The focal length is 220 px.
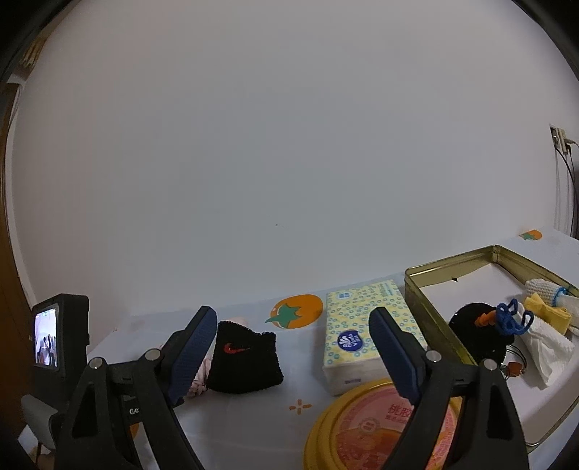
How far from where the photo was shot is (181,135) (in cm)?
31.7

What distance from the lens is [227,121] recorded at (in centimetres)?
30.8

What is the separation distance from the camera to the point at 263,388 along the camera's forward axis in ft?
0.698

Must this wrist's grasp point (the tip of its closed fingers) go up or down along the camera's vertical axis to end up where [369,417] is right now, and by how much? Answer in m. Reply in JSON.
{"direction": "down", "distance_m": 0.073}

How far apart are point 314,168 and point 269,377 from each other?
0.976 ft

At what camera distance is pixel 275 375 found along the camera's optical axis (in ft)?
0.717

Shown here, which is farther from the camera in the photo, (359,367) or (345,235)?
(345,235)

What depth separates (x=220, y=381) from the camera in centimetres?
20.7

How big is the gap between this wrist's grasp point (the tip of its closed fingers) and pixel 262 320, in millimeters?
246

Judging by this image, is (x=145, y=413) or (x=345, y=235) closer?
(x=145, y=413)

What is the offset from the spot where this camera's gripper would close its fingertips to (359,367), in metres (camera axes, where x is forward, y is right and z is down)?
(0.034, 0.057, 0.065)

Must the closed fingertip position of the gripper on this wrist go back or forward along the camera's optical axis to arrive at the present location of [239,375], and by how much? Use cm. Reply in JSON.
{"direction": "forward", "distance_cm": 8.8}

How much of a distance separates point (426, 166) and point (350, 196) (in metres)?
0.153

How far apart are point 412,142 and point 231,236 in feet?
1.158

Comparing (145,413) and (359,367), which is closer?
(145,413)

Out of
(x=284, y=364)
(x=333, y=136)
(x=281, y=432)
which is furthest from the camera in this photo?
(x=333, y=136)

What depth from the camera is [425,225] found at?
352 millimetres

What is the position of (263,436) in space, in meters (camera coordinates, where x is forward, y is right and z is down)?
(0.149, -0.024, 0.173)

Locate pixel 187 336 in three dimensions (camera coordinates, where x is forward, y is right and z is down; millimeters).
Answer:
(80, -43, 37)

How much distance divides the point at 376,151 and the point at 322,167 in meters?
0.093

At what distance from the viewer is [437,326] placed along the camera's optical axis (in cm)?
17.3

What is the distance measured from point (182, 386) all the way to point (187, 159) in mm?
365

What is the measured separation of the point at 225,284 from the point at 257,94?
1.131 ft

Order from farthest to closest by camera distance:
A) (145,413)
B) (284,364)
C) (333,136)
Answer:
(333,136) → (284,364) → (145,413)

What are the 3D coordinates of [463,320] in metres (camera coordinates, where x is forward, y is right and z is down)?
(0.162, 0.169, 0.071)

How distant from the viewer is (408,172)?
0.322 m

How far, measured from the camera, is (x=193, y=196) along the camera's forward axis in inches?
14.11
